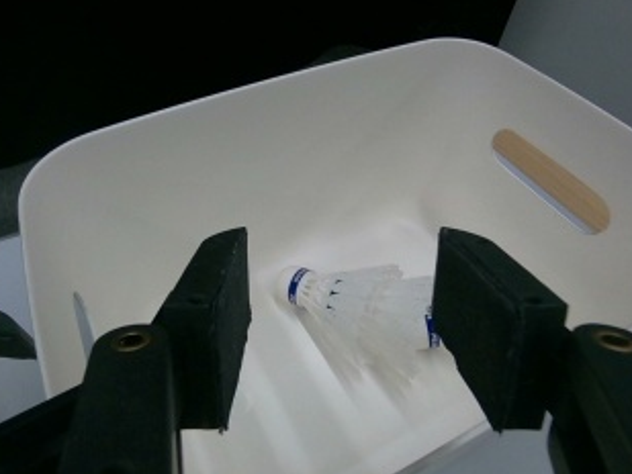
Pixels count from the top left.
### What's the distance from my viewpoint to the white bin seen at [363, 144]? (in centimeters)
~29.2 cm

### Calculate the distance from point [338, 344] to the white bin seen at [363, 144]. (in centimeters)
~13.0 cm

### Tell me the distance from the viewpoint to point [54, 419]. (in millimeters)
~63 mm

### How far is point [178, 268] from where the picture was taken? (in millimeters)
~279 mm

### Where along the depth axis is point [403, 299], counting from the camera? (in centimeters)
~25.6 cm

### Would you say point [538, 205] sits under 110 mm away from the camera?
no

